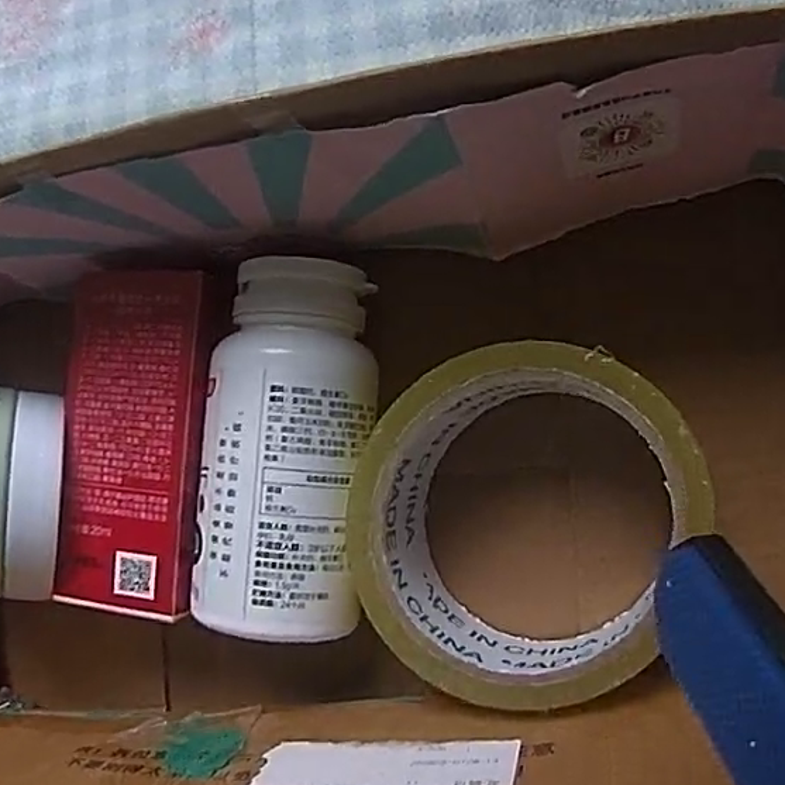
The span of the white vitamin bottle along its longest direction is 11 cm.
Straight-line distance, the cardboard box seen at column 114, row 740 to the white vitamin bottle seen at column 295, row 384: 12 cm.
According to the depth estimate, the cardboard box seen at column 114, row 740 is 23 cm from the camera.
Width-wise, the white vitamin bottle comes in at 4 cm.
